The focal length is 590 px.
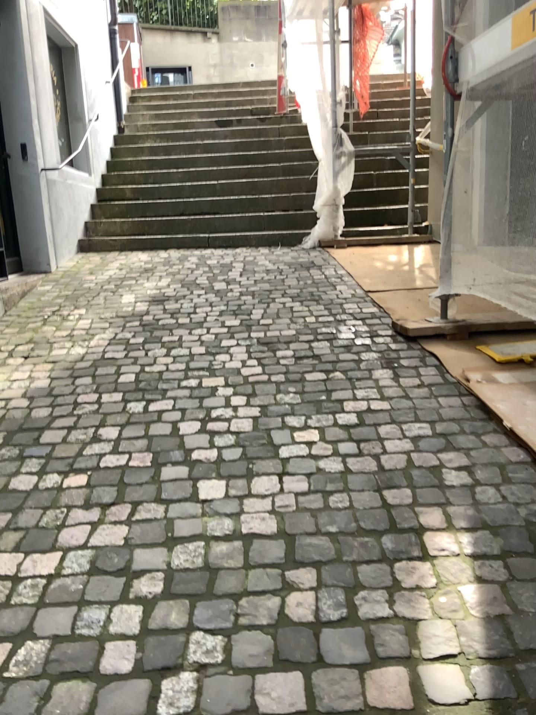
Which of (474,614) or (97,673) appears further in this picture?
(474,614)

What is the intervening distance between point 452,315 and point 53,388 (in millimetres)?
2014

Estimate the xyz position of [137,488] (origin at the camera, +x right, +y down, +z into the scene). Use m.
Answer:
(-0.41, 0.44, 1.88)

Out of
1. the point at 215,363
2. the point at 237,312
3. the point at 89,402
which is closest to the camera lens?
the point at 89,402

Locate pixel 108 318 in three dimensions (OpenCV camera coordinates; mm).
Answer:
(-946, -187, 3537)

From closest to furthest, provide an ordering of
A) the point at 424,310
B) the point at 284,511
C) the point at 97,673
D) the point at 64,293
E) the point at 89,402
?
the point at 97,673, the point at 284,511, the point at 89,402, the point at 424,310, the point at 64,293

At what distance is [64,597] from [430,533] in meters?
0.96

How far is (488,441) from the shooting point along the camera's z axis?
2043mm

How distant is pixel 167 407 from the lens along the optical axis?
2.40 metres

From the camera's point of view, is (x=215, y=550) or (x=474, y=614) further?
(x=215, y=550)

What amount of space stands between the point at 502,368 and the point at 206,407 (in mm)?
1246

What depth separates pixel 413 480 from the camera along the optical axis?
185 cm

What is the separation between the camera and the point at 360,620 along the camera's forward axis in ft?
4.37

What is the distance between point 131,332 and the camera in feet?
10.8

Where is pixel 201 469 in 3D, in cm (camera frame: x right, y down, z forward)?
(-22, 40, 196)

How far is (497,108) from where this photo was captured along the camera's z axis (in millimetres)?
2363

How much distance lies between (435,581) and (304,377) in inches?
50.4

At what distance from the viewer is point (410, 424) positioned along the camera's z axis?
2.18 meters

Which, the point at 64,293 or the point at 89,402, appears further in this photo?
the point at 64,293

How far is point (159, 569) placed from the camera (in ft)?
4.99

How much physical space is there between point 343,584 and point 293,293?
2.64 meters

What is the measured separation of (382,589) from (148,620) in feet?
1.83

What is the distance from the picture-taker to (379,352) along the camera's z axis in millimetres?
2850
